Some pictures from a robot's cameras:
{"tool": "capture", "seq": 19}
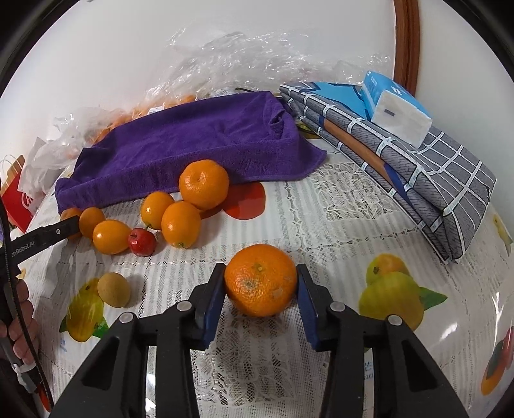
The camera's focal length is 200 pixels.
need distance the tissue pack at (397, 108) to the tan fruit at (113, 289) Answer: The estimated distance from the tan fruit at (113, 289) to the tissue pack at (397, 108) is 35.1 cm.
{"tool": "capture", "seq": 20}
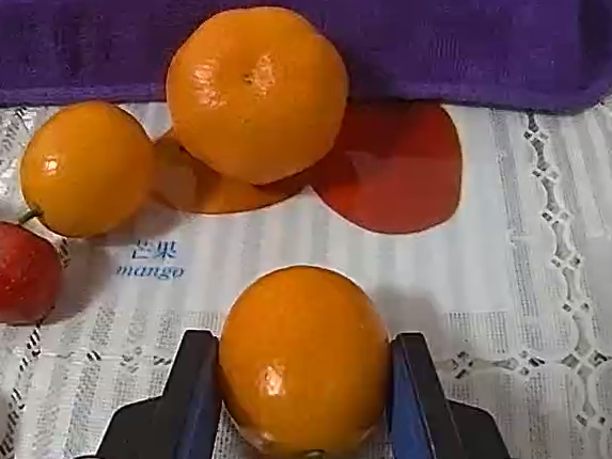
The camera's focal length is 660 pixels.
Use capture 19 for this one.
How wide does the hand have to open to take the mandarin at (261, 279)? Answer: From the image, the width of the mandarin at (261, 279) is estimated at 3.7 cm.
